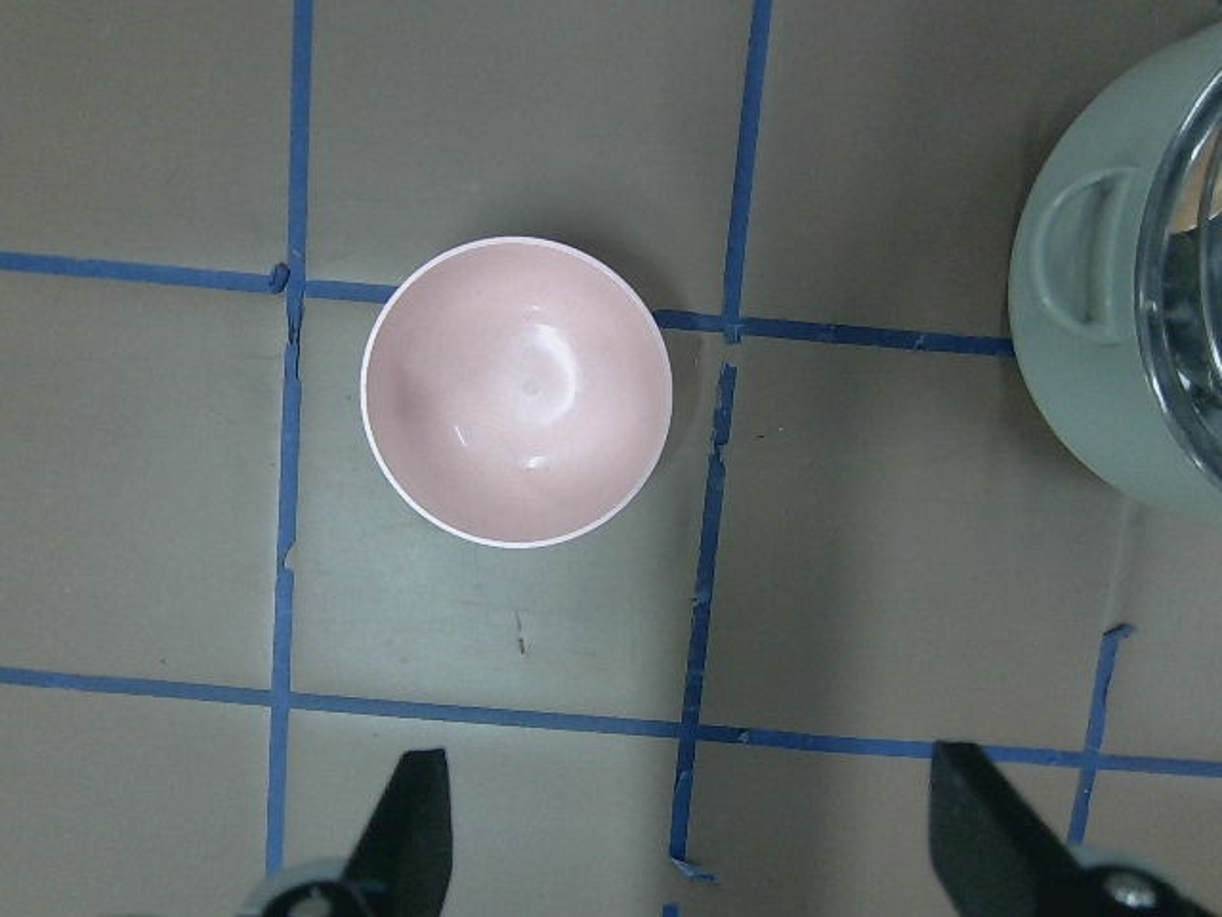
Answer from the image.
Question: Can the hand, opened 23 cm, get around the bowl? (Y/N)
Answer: Y

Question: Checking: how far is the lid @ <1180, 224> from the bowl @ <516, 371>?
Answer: 32.0 cm

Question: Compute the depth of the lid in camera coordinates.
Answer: 38.2 cm

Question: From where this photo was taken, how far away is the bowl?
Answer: 48.1 cm

